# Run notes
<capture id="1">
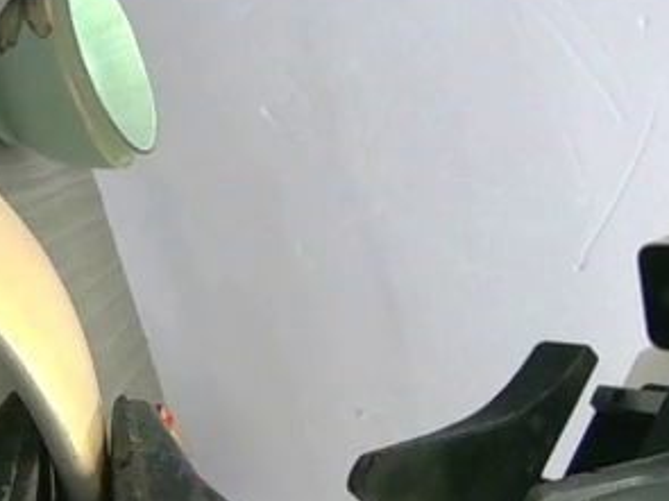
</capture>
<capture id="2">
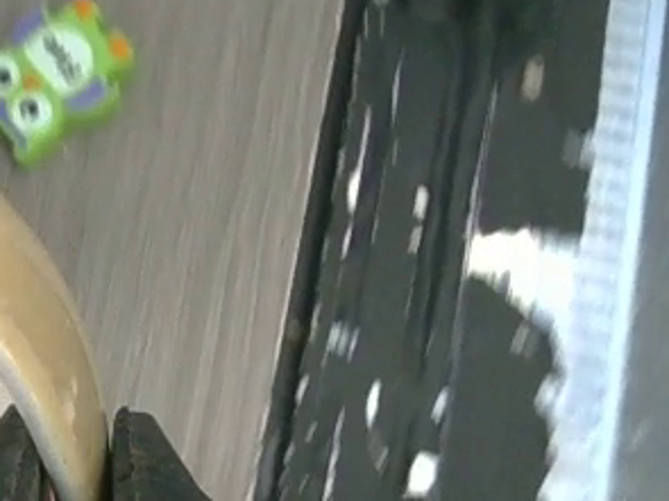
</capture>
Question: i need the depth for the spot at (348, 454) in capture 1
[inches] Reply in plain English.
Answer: I'd say 29.8 inches.

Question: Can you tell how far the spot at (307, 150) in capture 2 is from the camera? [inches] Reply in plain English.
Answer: It's roughly 17.3 inches from the lens.

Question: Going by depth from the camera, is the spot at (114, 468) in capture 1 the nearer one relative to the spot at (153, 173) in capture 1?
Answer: Yes.

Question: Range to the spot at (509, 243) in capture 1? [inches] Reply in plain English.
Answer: About 28.8 inches.

